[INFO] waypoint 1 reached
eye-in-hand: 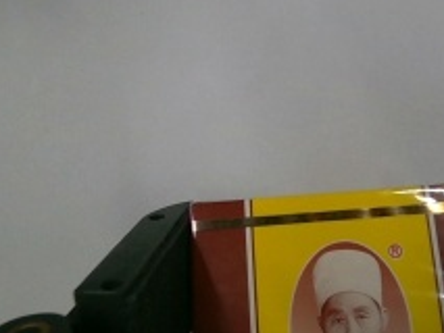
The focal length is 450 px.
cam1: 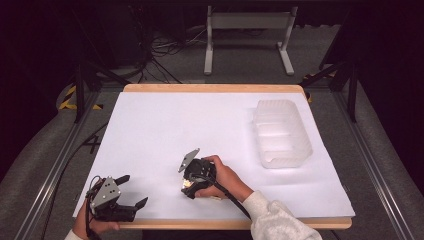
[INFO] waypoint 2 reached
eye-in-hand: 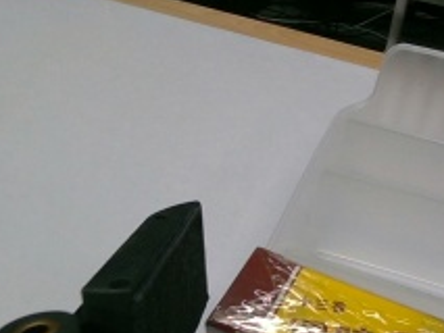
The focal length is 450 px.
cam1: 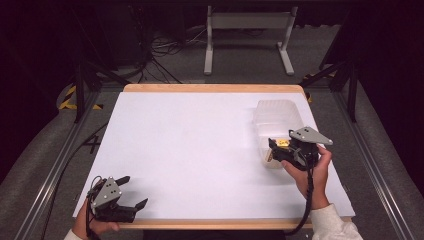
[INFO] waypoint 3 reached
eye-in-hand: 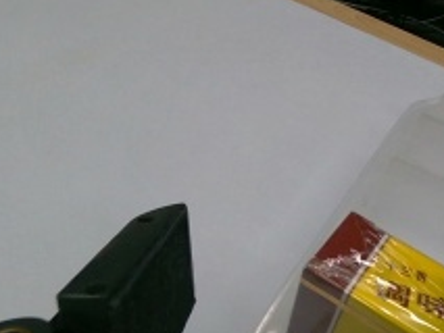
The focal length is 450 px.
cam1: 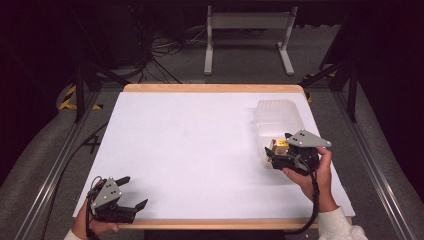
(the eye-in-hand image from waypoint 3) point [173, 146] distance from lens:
31.5 centimetres
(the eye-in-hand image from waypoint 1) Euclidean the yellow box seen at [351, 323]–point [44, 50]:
11.0 centimetres
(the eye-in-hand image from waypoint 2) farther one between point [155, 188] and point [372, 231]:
point [155, 188]
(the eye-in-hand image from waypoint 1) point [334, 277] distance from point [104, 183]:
6.7 centimetres
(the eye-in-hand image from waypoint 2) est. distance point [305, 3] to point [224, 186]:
188.3 centimetres
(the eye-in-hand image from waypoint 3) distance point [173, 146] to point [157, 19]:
16.1 centimetres
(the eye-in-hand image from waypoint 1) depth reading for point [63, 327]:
6.5 centimetres
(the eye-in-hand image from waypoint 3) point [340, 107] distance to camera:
35.4 centimetres
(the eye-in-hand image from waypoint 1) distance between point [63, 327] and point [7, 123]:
8.3 centimetres
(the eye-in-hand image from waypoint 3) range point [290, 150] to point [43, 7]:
25.3 centimetres
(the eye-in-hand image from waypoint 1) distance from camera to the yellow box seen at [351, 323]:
8.0 centimetres
